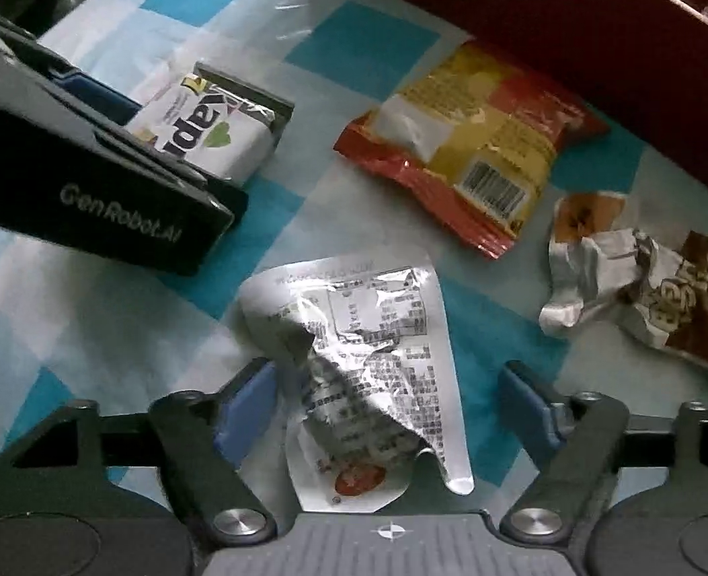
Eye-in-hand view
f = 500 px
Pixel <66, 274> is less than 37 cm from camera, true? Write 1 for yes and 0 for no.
1
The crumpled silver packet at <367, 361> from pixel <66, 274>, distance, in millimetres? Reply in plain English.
Straight-line distance, the crumpled silver packet at <367, 361> to pixel <66, 274>: 131 mm.
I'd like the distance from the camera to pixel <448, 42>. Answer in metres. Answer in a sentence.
Pixel <448, 42> has a depth from the camera of 0.217 m.
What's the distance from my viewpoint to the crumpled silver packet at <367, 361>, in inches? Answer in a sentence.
The crumpled silver packet at <367, 361> appears at a camera distance of 5.4 in.
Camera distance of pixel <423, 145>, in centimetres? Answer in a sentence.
Along the camera's viewing axis, pixel <423, 145> is 17.5 cm out.
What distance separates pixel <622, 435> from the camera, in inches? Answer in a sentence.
The z-distance from the camera to pixel <622, 435> is 3.2 in.
